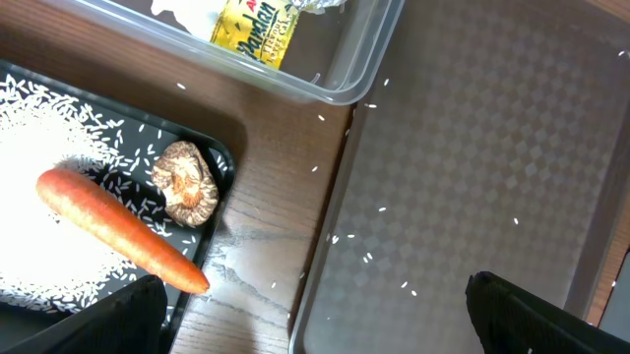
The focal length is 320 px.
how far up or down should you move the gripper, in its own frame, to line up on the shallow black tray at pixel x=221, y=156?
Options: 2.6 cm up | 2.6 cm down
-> 2.6 cm down
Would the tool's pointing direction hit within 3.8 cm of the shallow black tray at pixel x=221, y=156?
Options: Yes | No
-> No
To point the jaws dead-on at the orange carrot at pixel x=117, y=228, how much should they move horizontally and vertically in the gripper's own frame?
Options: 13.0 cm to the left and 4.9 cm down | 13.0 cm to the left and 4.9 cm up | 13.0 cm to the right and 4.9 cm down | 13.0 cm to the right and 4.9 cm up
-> 13.0 cm to the left and 4.9 cm down
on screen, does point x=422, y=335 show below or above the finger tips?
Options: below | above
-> below
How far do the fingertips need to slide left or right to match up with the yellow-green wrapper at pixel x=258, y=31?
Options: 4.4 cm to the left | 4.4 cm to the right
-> 4.4 cm to the left
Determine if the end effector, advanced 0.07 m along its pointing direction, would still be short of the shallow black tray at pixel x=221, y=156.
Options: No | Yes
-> Yes
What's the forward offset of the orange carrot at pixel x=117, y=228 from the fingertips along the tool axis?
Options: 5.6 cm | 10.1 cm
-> 10.1 cm
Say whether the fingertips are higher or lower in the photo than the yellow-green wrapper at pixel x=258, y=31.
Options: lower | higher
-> lower
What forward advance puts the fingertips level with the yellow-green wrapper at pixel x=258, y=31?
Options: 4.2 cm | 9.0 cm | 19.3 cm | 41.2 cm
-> 19.3 cm
